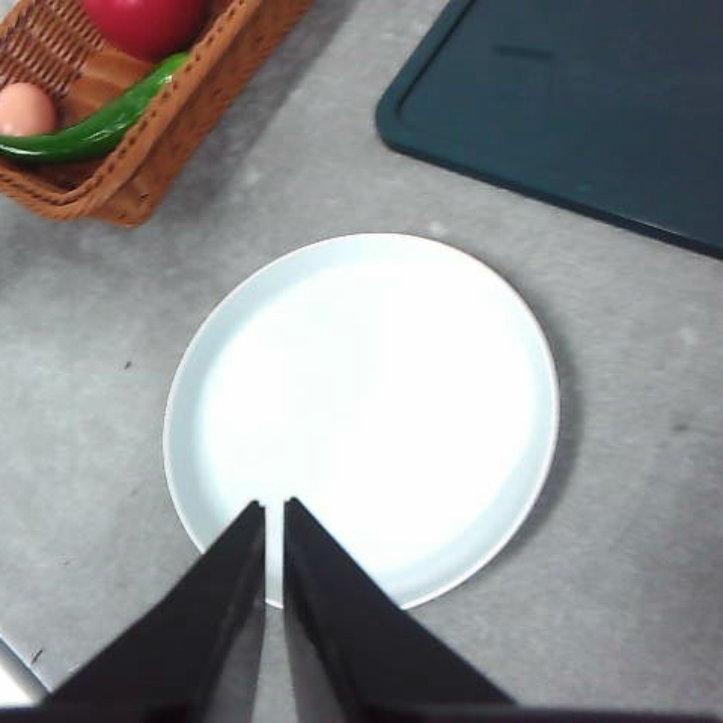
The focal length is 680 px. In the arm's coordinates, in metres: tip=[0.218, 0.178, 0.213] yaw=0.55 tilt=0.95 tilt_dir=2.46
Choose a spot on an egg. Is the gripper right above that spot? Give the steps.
Egg: pixel (21, 109)
Where the gripper would land: (465, 643)
Error right in the image ≈ -0.235 m
Error up in the image ≈ 0.328 m
Image right, in the arm's axes = (cos(yaw), sin(yaw)) = (cos(0.55), sin(0.55)) = (0.853, 0.523)
Image up, in the arm's axes = (-sin(yaw), cos(yaw)) = (-0.523, 0.853)
Move = error right * image right + error up * image up = -0.235 * (0.853, 0.523) + 0.328 * (-0.523, 0.853) = (-0.372, 0.157) m
New position = tip + move = (0.218, 0.178) + (-0.372, 0.157) = (-0.154, 0.335) m
Length of the move = sqrt((-0.372)^2 + 0.157^2) = 0.404 m
Lined up (within 0.02 m)? 0.404 >= 0.02, so no
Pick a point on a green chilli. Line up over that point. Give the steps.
Green chilli: pixel (86, 133)
Where the gripper would land: (465, 643)
Error right in the image ≈ -0.187 m
Error up in the image ≈ 0.299 m
Image right, in the arm's axes = (cos(yaw), sin(yaw)) = (cos(0.55), sin(0.55)) = (0.853, 0.523)
Image up, in the arm's axes = (-sin(yaw), cos(yaw)) = (-0.523, 0.853)
Move = error right * image right + error up * image up = -0.187 * (0.853, 0.523) + 0.299 * (-0.523, 0.853) = (-0.316, 0.157) m
New position = tip + move = (0.218, 0.178) + (-0.316, 0.157) = (-0.098, 0.335) m
Length of the move = sqrt((-0.316)^2 + 0.157^2) = 0.353 m
Lined up before the move (within 0.02 m)? 0.353 >= 0.02, so no
